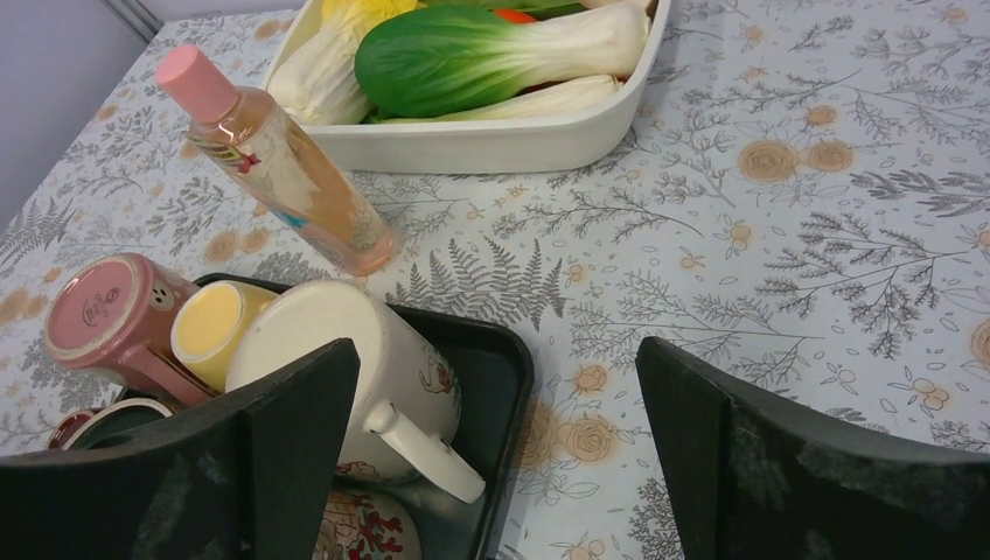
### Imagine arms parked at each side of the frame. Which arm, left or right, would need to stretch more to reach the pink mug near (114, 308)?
Right.

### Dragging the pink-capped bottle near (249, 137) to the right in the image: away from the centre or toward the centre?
Toward the centre.

